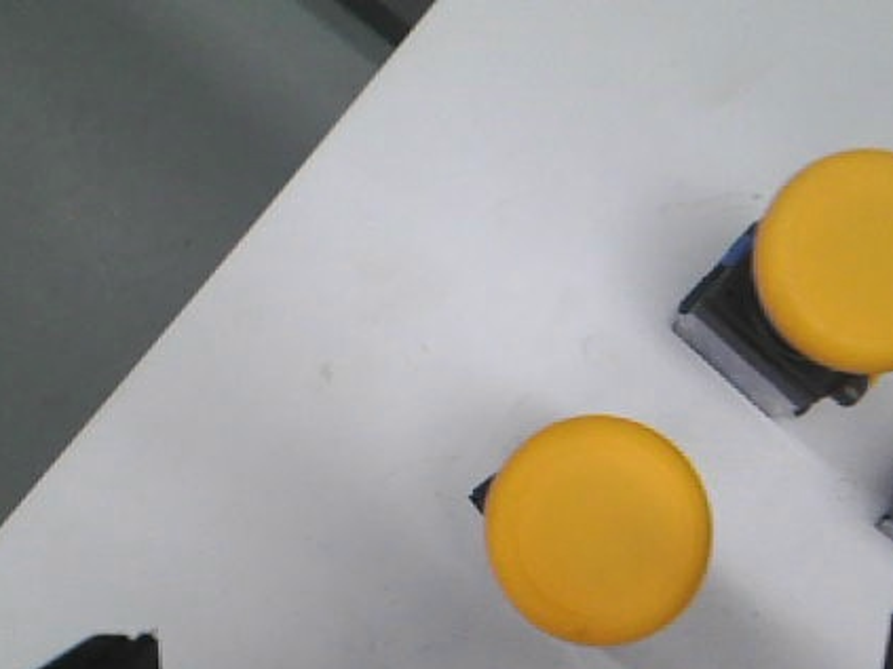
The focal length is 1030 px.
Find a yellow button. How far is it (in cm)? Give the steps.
Pixel: (596, 507)
Edge pixels: (598, 416), (598, 644)
Size in the image = 644 - 416 = 228 px
Actual size ≈ 3.8 cm
Distance = focal length × actual size / size in the image = 1030 × 3.8 / 228 = 17.2 cm
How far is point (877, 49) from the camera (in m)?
0.256
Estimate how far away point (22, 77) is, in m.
1.006
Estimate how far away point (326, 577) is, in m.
0.242
